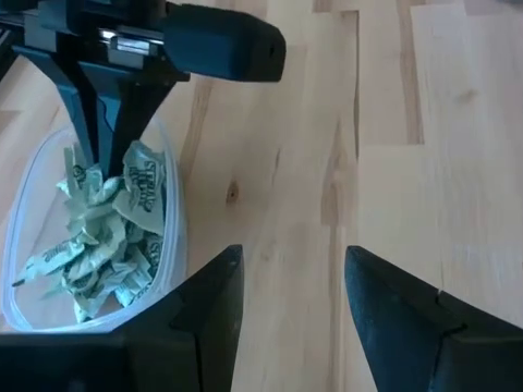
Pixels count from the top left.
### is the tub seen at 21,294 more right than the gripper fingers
No

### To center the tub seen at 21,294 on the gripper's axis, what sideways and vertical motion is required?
In the gripper's own frame, pointing the fingers straight at the tub seen at 21,294 calls for a shift of 6.7 in left and 3.2 in down.

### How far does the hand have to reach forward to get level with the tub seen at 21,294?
The axial distance from the jaws to the tub seen at 21,294 is 3.8 in.

